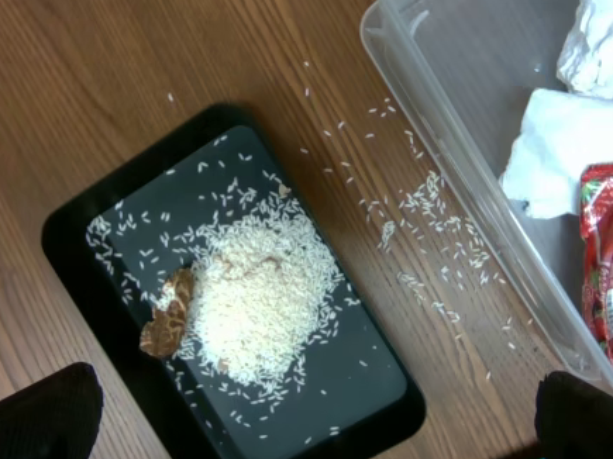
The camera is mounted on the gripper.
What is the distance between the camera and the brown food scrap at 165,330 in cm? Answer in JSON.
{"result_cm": 34.8}

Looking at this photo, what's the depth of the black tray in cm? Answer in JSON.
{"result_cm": 36.0}

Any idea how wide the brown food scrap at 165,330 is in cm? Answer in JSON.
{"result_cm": 2.6}

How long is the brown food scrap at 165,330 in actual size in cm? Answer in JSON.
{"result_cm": 7.0}

